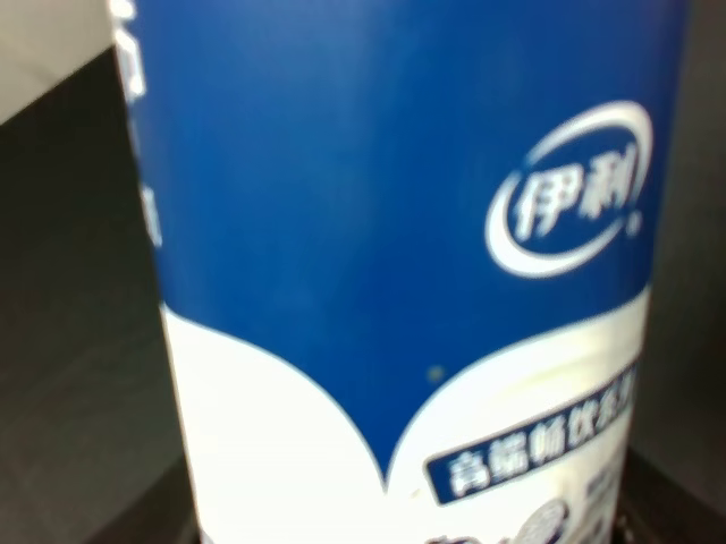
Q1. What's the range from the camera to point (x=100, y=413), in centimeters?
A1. 42.8

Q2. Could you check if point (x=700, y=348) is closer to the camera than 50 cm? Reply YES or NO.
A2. YES

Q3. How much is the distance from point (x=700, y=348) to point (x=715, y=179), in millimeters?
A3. 99

